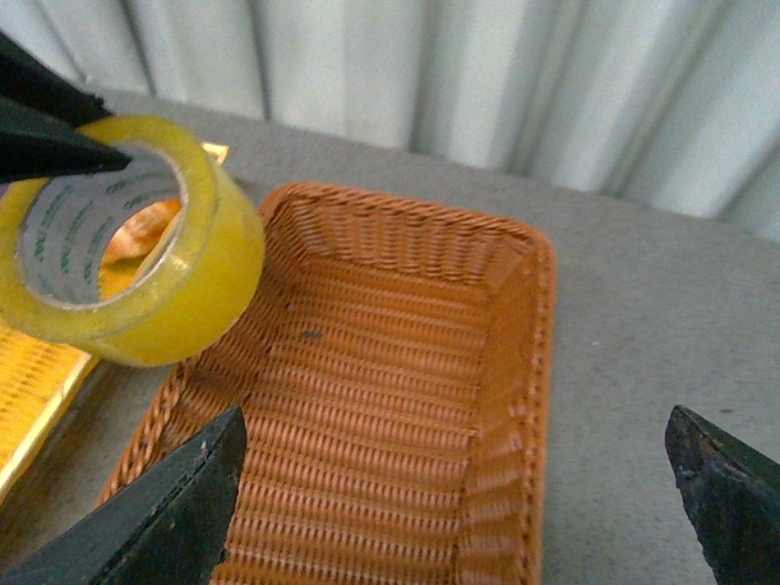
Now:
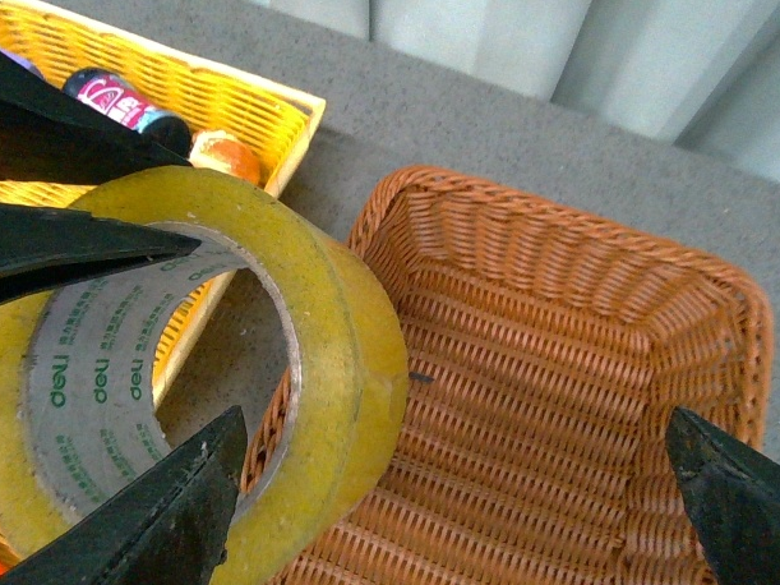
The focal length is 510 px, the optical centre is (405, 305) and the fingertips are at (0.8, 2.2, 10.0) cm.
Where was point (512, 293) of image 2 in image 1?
[381, 272]
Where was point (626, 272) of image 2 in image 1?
[458, 242]
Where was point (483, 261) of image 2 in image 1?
[357, 251]
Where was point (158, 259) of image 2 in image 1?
[107, 168]
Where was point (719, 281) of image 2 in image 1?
[518, 235]
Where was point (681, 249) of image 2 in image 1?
[489, 217]
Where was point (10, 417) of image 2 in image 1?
[10, 258]
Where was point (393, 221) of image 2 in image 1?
[281, 222]
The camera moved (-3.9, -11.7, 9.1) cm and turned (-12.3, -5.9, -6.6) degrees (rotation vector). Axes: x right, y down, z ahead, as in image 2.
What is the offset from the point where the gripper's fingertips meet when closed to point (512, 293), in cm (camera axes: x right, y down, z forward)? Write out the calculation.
Same point in image 1: (381, 272)
Lens distortion: small
Without the rotation = (381, 272) rotated by (12.3, 5.9, 6.6) degrees = (444, 159)
Parallax in y = 159 − 293 = -134 px
Pixels from centre = 159 − 305 = -146 px
Depth = (focal length × move down − pixels from centre × move ahead) / parallax = (510 × (-11.7) − (-146) × 9.1) / (-134) = (-5967 − (-1328.6)) / (-134) = -4638.4 / (-134) = 34.6 cm
Right of the camera = (x − centre x) × depth / focal length = (512 − 405) × 34.6 / 510 = 7.3 cm
Down from the camera = (y − centre y) × depth / focal length = (293 − 305) × 34.6 / 510 = -0.8 cm
From the fingertips = (right, down, depth) − fingertips = (7.3, -0.8, 34.6) − (0.8, 2.2, 10.0) = (6.5, -3.0, 24.6) cm
Would the fingertips close on that exact spot? no
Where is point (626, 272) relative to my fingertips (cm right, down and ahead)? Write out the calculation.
Same point in image 1: (458, 242)
Lens distortion: small
Without the rotation = (458, 242) rotated by (12.3, 5.9, 6.6) degrees = (530, 134)
Parallax in y = 134 − 272 = -138 px
Pixels from centre = 134 − 305 = -171 px
Depth = (focal length × move down − pixels from centre × move ahead) / parallax = (510 × (-11.7) − (-171) × 9.1) / (-138) = (-5967 − (-1556.1)) / (-138) = -4410.9 / (-138) = 32.0 cm
Right of the camera = (x − centre x) × depth / focal length = (626 − 405) × 32.0 / 510 = 13.9 cm
Down from the camera = (y − centre y) × depth / focal length = (272 − 305) × 32.0 / 510 = -2.1 cm
From the fingertips = (right, down, depth) − fingertips = (13.9, -2.1, 32.0) − (0.8, 2.2, 10.0) = (13.1, -4.3, 22.0) cm
Would the fingertips close on that exact spot? no
